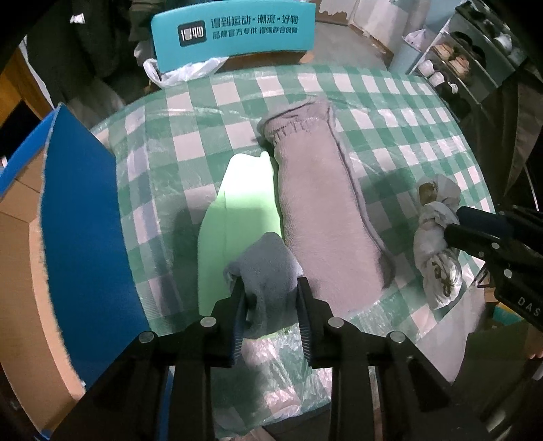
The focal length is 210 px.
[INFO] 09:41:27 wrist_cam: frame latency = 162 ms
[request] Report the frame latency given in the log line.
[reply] 162 ms
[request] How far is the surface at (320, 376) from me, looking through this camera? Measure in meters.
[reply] The surface at (320, 376) has a depth from the camera of 0.157 metres.
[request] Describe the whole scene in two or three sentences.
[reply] A black gripper reaches over a table covered with a green and white checked cloth, where a pale green piece and several greyish pieces that look like fabric are lying. A second black gripper is at the right beside another bunched grey piece. A blue box stands at the left, and shoes on a rack can be seen in the top right.
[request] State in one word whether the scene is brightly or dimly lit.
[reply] Brightly
